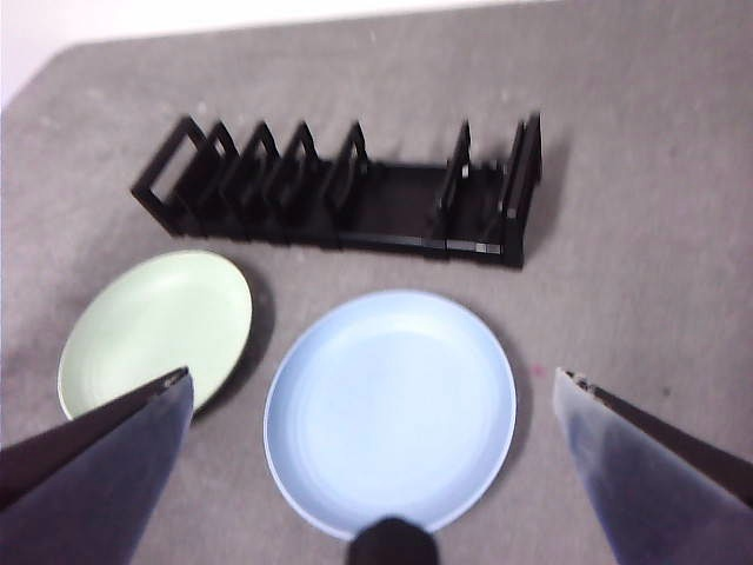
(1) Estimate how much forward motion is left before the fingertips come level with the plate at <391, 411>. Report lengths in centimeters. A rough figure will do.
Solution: It's 25 centimeters.
